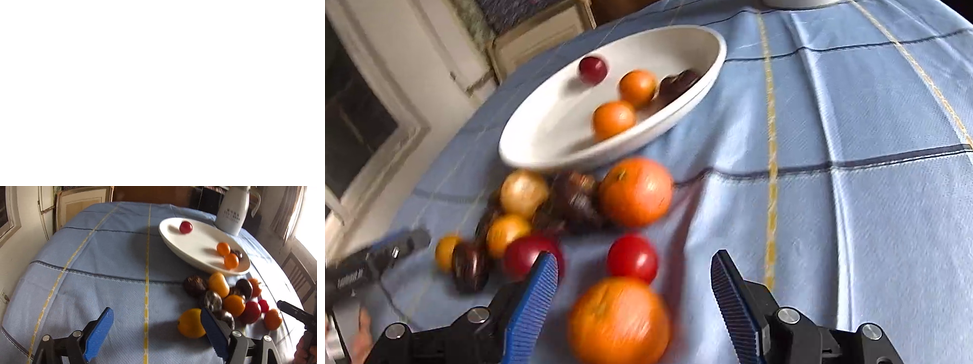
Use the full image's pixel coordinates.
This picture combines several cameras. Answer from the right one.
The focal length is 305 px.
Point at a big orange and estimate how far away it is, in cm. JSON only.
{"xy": [618, 325], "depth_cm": 11.3}
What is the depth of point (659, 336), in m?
0.116
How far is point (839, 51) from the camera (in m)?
0.236
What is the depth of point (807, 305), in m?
0.115
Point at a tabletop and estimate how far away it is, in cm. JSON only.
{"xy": [881, 188], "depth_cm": 13.3}
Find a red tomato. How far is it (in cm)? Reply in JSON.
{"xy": [632, 260], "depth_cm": 15.1}
